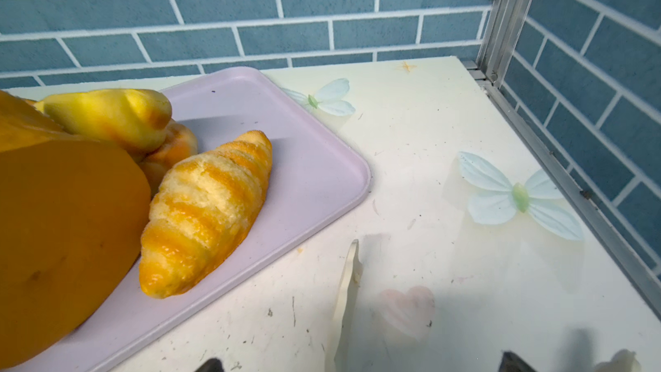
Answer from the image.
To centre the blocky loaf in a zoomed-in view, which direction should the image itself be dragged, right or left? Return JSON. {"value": "right"}
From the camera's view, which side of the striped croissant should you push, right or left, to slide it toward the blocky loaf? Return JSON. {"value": "right"}
